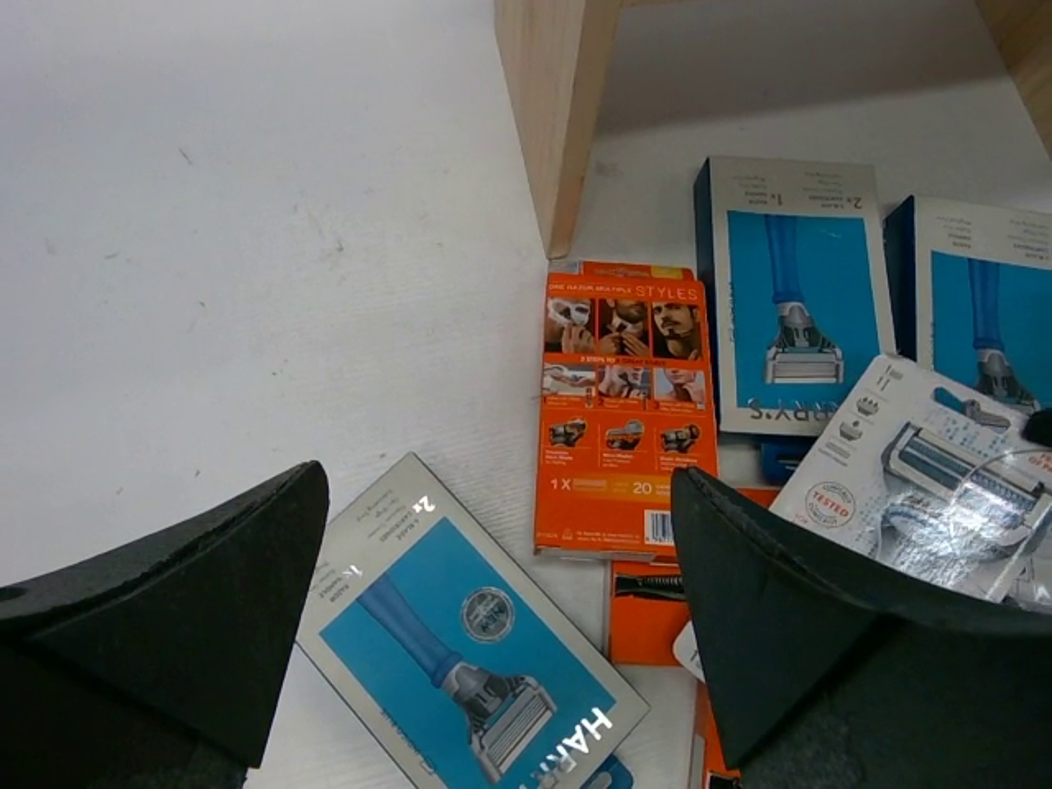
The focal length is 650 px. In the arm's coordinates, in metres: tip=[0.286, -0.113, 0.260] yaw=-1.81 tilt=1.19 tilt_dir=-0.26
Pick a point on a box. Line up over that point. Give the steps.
Box: pixel (466, 673)
Spot straight below the gripper: (501, 551)
Gap right in the picture ~ -0.017 m
Gap up in the picture ~ -0.062 m
Picture right, in the arm's axes = (cos(yaw), sin(yaw)) = (cos(-1.81), sin(-1.81)) = (-0.237, -0.972)
Picture up, in the arm's axes = (-sin(yaw), cos(yaw)) = (0.972, -0.237)
Move = gap right * picture right + gap up * picture up = -0.017 * (-0.237, -0.972) + (-0.062) * (0.972, -0.237) = (-0.056, 0.031) m
Target = tip + move = (0.286, -0.113) + (-0.056, 0.031) = (0.230, -0.082) m
Distance to move = sqrt((-0.056)**2 + 0.031**2) = 0.064 m
Already lined up (within 0.02 m)? 0.064 >= 0.02, so no
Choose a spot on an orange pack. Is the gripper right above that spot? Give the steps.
Orange pack: pixel (627, 387)
Spot straight below the gripper: (501, 551)
Gap right in the picture ~ 0.070 m
Gap up in the picture ~ 0.092 m
Picture right, in the arm's axes = (cos(yaw), sin(yaw)) = (cos(-1.81), sin(-1.81)) = (-0.237, -0.972)
Picture up, in the arm's axes = (-sin(yaw), cos(yaw)) = (0.972, -0.237)
Move = gap right * picture right + gap up * picture up = 0.070 * (-0.237, -0.972) + 0.092 * (0.972, -0.237) = (0.073, -0.090) m
Target = tip + move = (0.286, -0.113) + (0.073, -0.090) = (0.359, -0.203) m
Distance to move = sqrt(0.073**2 + (-0.090)**2) = 0.116 m
Lined up (within 0.02 m)? 0.116 >= 0.02, so no
